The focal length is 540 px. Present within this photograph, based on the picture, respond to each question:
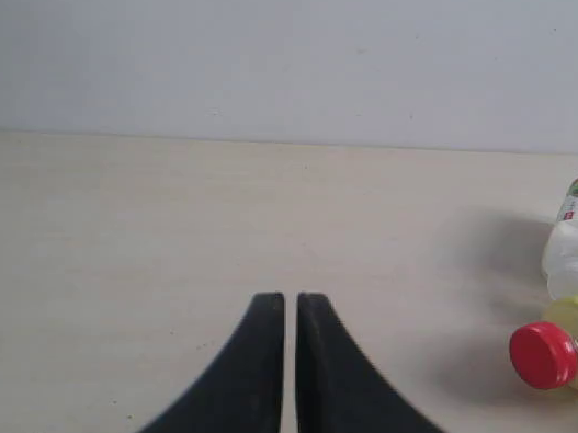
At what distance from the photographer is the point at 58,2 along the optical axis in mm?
578

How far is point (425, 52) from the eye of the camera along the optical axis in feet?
2.085

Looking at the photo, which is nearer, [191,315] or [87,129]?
[191,315]

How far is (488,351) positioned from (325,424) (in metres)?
0.363

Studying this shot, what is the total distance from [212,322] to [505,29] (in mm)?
486

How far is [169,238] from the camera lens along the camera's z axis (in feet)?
1.598

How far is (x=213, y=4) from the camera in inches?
23.19

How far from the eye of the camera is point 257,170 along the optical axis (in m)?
0.616

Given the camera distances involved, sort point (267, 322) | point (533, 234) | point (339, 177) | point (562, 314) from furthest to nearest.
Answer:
point (339, 177) → point (533, 234) → point (562, 314) → point (267, 322)

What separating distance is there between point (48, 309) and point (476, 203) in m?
0.432

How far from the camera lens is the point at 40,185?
551mm

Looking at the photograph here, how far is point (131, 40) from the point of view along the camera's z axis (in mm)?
605

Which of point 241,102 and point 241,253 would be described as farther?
point 241,102

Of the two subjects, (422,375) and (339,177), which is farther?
(339,177)

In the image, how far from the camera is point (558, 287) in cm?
42.1

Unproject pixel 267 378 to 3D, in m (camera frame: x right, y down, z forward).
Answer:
(-0.003, 0.024, 0.083)

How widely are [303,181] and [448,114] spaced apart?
0.732 ft

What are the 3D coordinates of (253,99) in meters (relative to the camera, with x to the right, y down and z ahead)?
(-0.043, -0.144, 0.654)

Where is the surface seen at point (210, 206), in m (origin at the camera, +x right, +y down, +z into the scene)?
(-0.079, -0.010, 0.540)

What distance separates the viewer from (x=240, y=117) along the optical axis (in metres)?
0.666

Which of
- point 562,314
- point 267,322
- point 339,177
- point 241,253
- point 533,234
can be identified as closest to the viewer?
point 267,322

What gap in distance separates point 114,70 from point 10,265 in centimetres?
27.9

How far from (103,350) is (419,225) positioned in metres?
0.317
